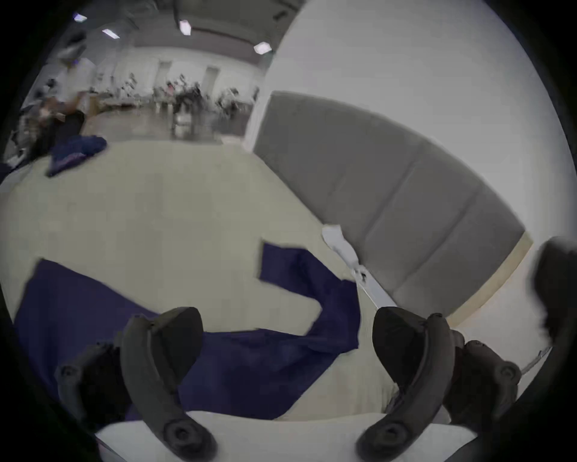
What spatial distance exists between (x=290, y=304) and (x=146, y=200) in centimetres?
40.1

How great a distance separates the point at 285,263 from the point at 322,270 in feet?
0.282

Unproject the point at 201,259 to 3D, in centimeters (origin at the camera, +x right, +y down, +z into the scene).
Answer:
(-15.7, 5.0, 28.1)

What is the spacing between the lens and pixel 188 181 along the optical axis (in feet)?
1.446

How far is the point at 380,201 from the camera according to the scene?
40.0 cm

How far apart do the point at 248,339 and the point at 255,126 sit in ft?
4.364

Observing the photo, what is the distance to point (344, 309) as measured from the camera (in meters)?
0.303

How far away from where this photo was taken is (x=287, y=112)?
637 millimetres

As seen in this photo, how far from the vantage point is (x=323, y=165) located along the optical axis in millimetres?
531

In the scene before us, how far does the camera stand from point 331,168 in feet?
1.673

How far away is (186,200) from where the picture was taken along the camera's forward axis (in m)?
0.377

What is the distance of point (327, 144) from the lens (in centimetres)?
50.6

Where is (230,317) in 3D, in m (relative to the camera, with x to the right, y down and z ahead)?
(-0.088, 0.128, 0.227)

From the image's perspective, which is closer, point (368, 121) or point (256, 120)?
point (368, 121)

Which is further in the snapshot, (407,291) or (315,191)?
(315,191)

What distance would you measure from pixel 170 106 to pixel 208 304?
7785 millimetres

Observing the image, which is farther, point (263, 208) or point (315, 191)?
point (315, 191)
